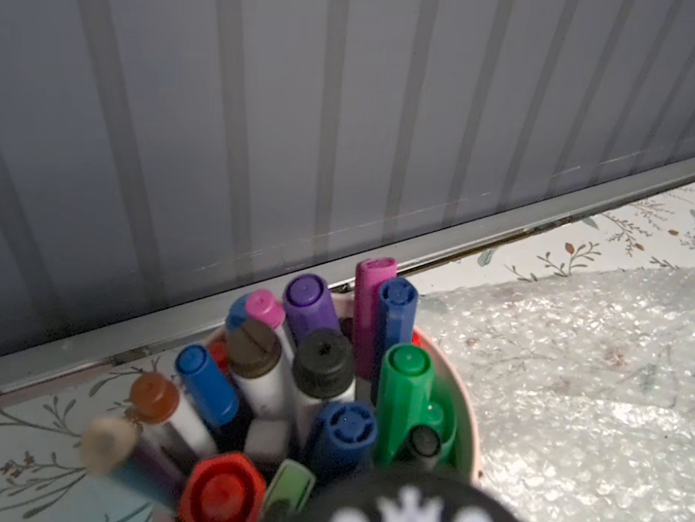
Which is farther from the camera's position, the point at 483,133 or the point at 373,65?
the point at 483,133

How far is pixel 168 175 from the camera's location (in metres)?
0.28

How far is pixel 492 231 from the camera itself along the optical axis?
0.40 meters

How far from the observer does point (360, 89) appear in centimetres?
29.8

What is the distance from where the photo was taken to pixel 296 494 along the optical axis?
121mm

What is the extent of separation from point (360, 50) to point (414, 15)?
3.6 centimetres

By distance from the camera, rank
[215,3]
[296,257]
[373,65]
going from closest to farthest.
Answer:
1. [215,3]
2. [373,65]
3. [296,257]

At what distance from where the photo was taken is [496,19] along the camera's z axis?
309 mm

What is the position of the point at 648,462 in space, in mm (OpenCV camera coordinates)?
(165, 102, 279)

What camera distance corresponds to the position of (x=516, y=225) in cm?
40.8

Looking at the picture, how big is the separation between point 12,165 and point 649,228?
0.43 meters

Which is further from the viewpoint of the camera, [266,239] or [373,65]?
[266,239]

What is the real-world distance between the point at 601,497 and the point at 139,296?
277 millimetres

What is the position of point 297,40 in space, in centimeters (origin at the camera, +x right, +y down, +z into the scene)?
(-2.5, -10.6, 26.3)

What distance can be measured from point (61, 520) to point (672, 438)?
0.31 m

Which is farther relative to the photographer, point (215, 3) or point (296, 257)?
point (296, 257)

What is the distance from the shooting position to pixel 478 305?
1.125ft

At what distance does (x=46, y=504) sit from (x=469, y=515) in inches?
9.48

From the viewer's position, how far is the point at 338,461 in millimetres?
125

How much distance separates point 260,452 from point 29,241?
0.657ft

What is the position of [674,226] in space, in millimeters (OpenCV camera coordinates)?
(274, -28, 417)

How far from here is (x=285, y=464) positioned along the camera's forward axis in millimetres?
127

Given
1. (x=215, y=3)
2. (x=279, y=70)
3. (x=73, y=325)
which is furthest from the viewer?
(x=73, y=325)
